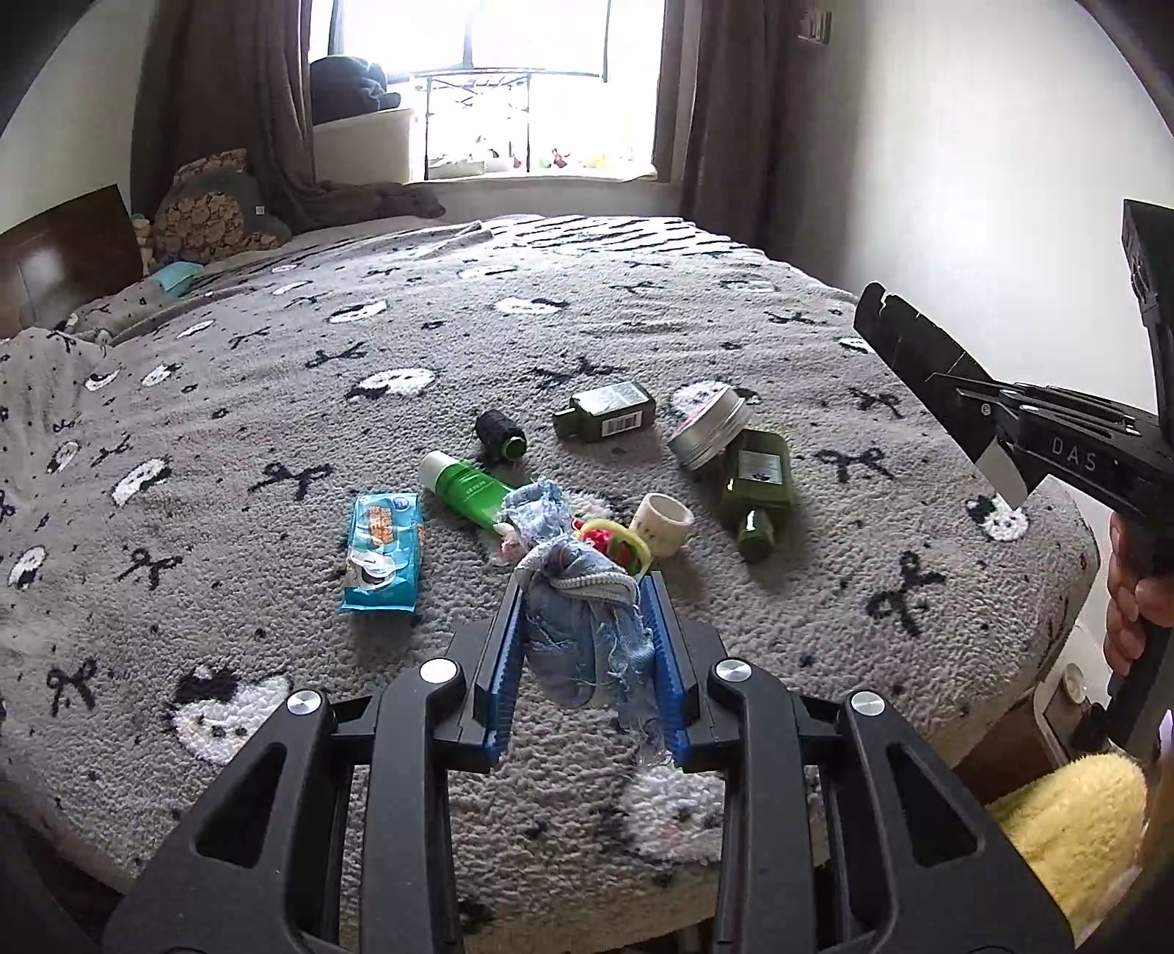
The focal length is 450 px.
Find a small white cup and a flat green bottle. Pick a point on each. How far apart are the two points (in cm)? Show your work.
Small white cup: at (660, 521), depth ≈ 26.0 cm
Flat green bottle: at (604, 410), depth ≈ 35.3 cm
Difference across the image ≈ 8.2 cm
Depth difference = 35.3 − 26.0 = 9.3 cm
Distance = √(difference across the image² + depth difference²) = √(8.2² + 9.3²) = 12.4 cm
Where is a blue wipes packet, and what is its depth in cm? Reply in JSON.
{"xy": [382, 561], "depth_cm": 23.6}
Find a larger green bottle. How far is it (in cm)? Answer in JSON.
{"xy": [756, 487], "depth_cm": 28.4}
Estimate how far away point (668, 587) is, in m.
0.258
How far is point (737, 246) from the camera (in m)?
0.991
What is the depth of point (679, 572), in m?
0.267
